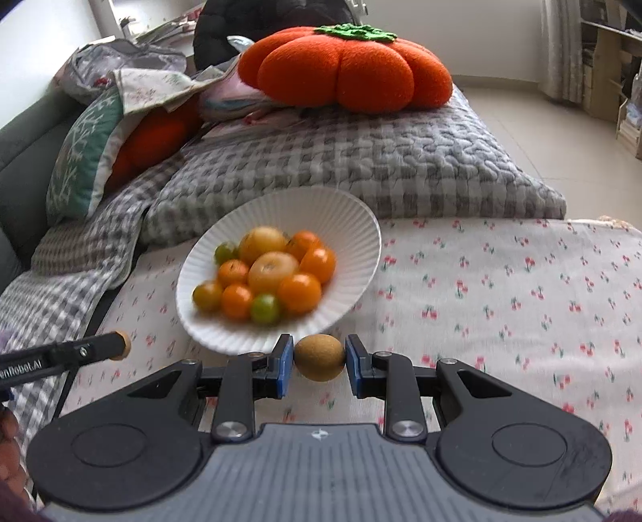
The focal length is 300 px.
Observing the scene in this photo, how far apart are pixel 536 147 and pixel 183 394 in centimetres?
155.8

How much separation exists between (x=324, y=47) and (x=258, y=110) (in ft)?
0.69

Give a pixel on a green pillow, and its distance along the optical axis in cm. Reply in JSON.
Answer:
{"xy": [80, 153], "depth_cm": 39.1}

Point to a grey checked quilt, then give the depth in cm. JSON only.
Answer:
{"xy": [361, 160], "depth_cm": 33.1}

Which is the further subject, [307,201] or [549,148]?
[549,148]

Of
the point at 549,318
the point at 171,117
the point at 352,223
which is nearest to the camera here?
the point at 549,318

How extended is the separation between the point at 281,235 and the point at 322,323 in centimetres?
11.3

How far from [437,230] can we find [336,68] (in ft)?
0.84

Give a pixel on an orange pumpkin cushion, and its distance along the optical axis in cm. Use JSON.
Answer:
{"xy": [345, 68], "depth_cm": 33.1}

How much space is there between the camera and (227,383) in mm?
77

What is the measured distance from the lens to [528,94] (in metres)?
1.46

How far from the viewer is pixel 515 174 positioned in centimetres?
28.4

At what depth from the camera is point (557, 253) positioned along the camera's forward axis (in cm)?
24.7

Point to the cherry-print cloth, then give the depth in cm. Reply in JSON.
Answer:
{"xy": [501, 300], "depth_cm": 23.7}

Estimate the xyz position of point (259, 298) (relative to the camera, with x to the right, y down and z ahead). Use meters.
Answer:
(-0.049, 0.022, 0.244)

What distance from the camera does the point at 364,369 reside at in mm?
100

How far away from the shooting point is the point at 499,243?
0.27 metres

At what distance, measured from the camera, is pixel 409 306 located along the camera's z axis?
0.26m

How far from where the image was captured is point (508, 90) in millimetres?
1558

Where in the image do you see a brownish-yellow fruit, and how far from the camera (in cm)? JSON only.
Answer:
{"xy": [318, 357], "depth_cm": 12.8}

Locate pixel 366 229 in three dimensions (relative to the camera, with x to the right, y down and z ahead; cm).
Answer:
(4.5, -4.0, 27.8)
